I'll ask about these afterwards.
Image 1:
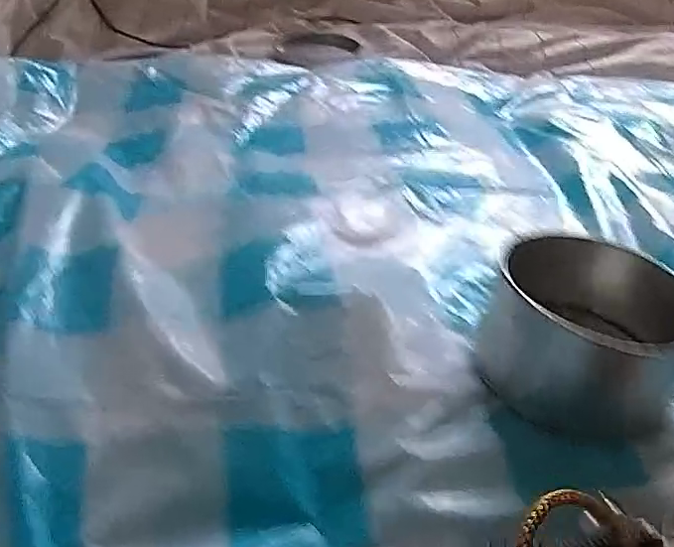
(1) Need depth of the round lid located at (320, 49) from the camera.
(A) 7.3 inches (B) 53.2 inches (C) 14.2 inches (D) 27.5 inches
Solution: D
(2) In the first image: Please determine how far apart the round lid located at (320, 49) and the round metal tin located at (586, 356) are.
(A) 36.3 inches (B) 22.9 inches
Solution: B
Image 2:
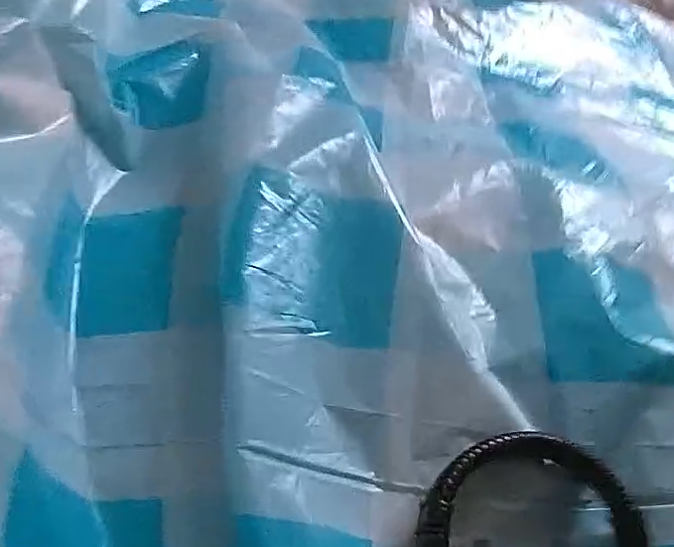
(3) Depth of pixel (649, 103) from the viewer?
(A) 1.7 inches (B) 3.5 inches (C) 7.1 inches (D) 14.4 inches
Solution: D
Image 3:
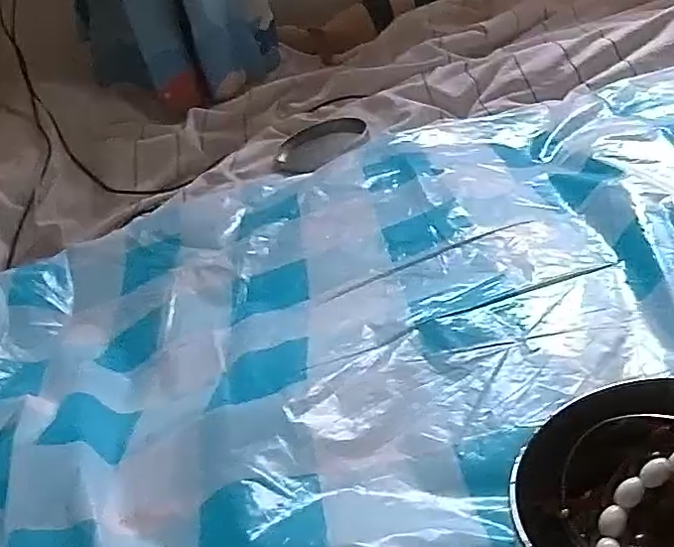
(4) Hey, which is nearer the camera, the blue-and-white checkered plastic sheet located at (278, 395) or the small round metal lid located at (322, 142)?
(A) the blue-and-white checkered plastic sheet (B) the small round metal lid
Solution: A
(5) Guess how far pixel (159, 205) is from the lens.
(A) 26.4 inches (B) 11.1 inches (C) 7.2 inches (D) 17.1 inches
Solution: A
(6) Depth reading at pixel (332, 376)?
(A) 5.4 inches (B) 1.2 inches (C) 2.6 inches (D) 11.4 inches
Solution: D
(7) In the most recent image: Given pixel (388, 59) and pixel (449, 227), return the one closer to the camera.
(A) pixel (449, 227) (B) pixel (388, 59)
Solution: A
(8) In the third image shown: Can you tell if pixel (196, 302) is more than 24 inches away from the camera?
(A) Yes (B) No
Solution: B
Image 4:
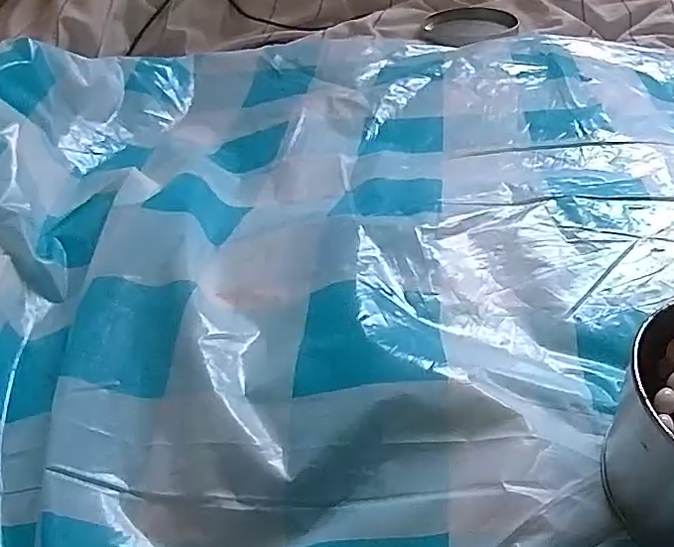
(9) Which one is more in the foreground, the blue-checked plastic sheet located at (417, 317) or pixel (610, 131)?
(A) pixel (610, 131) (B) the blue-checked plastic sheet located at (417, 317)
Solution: B
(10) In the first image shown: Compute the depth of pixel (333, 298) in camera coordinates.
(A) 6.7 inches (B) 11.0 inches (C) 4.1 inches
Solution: B
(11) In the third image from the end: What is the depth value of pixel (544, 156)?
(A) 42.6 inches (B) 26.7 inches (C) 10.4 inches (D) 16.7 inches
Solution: C
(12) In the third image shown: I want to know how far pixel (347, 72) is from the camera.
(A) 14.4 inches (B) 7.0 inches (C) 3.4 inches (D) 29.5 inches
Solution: D
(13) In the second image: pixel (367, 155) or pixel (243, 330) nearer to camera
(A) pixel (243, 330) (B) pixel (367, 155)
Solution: A
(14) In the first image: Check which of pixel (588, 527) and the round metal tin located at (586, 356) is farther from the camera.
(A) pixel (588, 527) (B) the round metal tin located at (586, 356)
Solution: B
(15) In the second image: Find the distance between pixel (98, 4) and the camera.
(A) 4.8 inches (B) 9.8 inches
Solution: B
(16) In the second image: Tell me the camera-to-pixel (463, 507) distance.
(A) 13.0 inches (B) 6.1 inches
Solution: B
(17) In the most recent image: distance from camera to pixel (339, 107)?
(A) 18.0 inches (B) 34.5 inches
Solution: A
